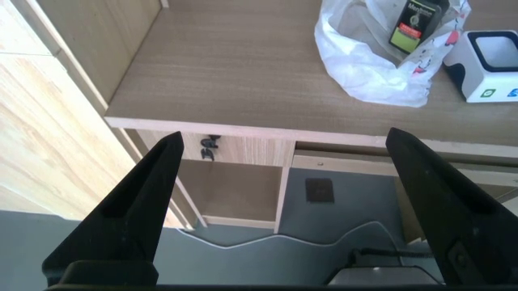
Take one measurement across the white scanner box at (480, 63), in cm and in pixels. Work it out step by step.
Physical size ≈ 11.9 cm
Opposite edges: (480, 31), (480, 102)
Size in the image = 102 − 31 = 71 px
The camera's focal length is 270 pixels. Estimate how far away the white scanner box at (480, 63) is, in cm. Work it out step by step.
Distance from the camera = focal length × physical size / size in the image = 270 × 11.9 / 71 = 45.3 cm
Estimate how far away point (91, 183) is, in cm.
68.1
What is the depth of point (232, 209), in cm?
95.2
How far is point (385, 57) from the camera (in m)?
0.493
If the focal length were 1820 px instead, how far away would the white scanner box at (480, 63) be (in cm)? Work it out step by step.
Distance from the camera = focal length × physical size / size in the image = 1820 × 11.9 / 71 = 305.0 cm
